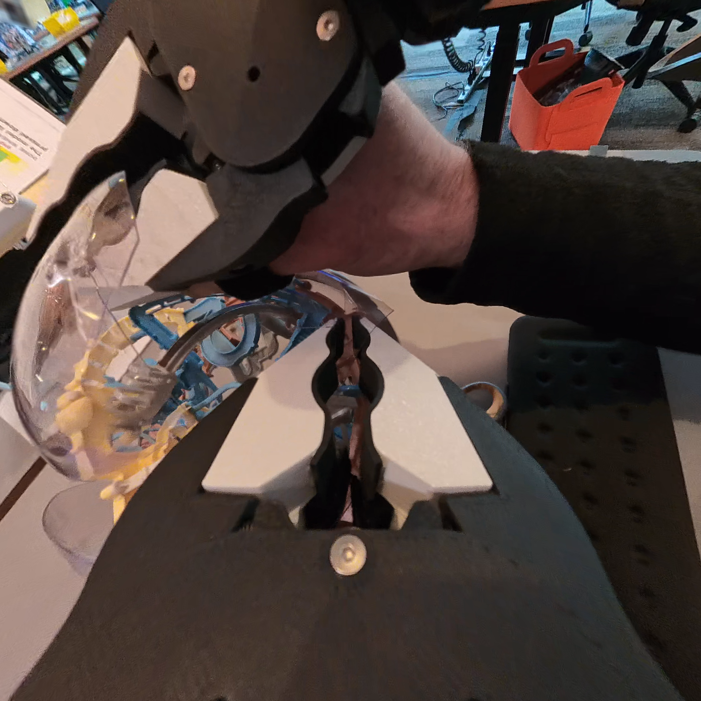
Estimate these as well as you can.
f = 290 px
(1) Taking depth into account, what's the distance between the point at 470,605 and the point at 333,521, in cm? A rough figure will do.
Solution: 9 centimetres
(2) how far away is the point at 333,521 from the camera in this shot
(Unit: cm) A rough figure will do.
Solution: 12 centimetres
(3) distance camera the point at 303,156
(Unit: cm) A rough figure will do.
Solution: 8 centimetres
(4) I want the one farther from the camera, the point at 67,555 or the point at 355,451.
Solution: the point at 67,555
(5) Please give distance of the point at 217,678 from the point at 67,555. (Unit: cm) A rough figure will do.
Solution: 38 centimetres
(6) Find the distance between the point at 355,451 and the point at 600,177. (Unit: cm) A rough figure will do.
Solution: 17 centimetres
